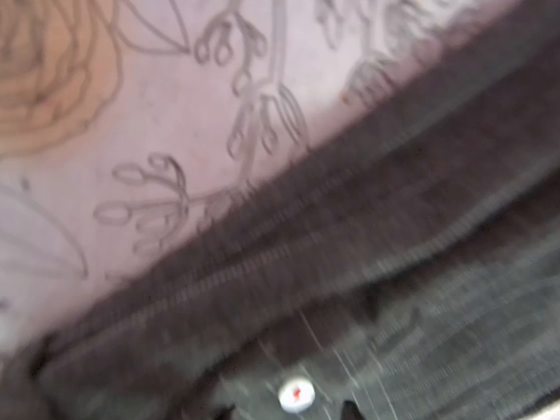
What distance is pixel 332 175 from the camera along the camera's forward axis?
7.0 centimetres

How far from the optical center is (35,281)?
6.5cm

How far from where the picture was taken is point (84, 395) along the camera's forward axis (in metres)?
0.065

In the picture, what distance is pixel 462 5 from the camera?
6.3cm

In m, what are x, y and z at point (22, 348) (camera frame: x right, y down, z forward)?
(-0.054, 0.027, 0.072)

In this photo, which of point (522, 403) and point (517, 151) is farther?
point (522, 403)

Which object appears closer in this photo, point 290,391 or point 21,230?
point 21,230

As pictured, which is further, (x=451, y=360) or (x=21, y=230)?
(x=451, y=360)

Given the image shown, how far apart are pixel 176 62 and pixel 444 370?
0.122 meters

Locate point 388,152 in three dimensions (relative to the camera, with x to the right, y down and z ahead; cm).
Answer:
(2.2, -1.1, 6.9)

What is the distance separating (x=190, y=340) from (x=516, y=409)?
186 millimetres

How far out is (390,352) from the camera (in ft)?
0.340

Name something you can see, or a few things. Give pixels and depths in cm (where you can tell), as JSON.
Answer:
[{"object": "cloth", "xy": [501, 250]}, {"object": "white button", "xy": [296, 395], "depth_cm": 9.7}]

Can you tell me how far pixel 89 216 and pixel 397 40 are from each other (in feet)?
0.208

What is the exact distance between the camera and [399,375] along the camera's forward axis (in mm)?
111

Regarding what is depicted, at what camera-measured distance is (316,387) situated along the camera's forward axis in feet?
0.325

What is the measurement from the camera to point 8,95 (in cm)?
4.9
